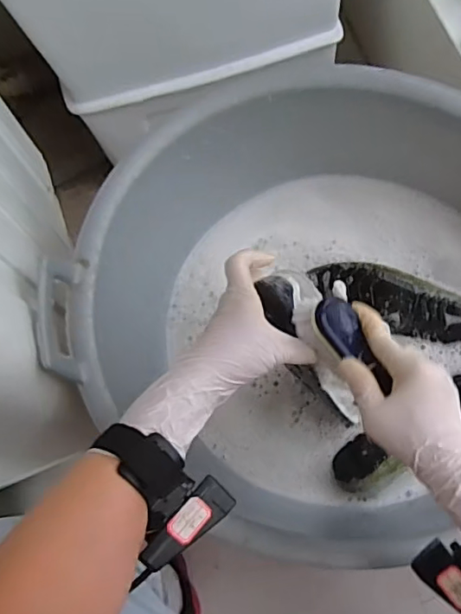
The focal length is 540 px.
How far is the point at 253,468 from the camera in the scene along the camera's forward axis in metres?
0.612

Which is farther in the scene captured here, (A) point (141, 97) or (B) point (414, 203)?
(A) point (141, 97)

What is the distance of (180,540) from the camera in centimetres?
36.4

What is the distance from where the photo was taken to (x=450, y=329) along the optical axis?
63.0 centimetres

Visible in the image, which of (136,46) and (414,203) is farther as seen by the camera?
(136,46)

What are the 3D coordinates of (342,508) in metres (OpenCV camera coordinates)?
(0.129, 0.227, 0.577)

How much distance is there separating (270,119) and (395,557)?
0.501 metres

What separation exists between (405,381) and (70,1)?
0.661 m

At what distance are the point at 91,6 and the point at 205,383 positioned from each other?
60.5cm

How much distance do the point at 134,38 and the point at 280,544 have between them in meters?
0.704

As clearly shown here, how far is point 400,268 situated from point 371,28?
567 millimetres

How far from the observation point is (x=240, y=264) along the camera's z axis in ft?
1.504

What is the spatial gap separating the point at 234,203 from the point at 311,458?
0.335 metres

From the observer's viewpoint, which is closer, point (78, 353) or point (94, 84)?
point (78, 353)

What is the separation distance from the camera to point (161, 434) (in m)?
0.368

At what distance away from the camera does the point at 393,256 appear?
2.250ft

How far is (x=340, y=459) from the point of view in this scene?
0.594 meters

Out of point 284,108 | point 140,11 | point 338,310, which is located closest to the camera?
point 338,310

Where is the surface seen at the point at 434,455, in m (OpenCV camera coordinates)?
(0.147, 0.107, 0.360)

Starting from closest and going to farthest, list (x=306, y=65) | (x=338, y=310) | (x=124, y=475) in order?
(x=124, y=475) < (x=338, y=310) < (x=306, y=65)

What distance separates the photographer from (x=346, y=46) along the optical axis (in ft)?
3.579

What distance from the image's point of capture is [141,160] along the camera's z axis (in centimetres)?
63.0

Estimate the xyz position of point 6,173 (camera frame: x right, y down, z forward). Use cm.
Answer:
(-22.9, -13.9, 65.5)
